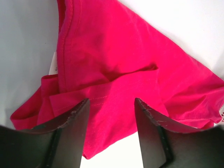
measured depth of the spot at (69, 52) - 12.7 cm.
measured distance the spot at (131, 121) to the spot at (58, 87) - 11.7 cm.
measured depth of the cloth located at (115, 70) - 16.9 cm.
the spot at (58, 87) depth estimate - 13.7 cm.
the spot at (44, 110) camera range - 13.4 cm.
